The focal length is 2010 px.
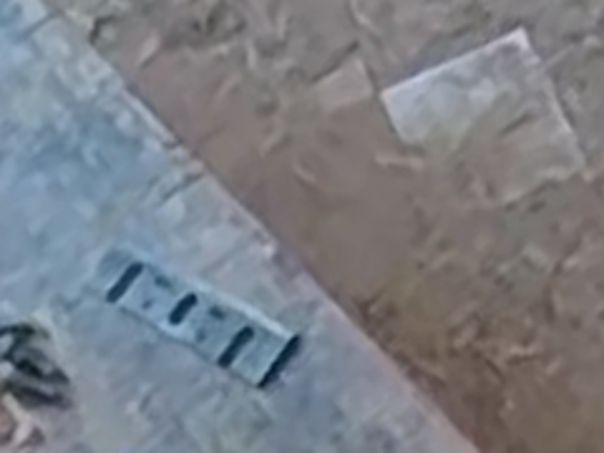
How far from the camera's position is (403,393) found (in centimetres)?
70.8

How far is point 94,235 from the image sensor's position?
2.486 ft

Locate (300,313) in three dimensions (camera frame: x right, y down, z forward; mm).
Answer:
(0, 32, 731)

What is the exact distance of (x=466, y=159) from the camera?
1.48 metres

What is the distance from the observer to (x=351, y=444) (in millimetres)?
700

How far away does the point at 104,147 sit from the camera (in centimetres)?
77.7

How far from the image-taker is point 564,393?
1359mm

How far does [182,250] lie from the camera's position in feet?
2.45

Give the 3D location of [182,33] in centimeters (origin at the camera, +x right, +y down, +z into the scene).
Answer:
(-9.2, -14.8, 156.0)

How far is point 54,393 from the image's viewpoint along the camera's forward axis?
72.8cm

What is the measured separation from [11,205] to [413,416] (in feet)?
0.60

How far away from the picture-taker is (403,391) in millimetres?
708

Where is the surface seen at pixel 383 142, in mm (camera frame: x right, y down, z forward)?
(62, -63, 1509)

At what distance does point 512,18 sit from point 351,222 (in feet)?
0.65
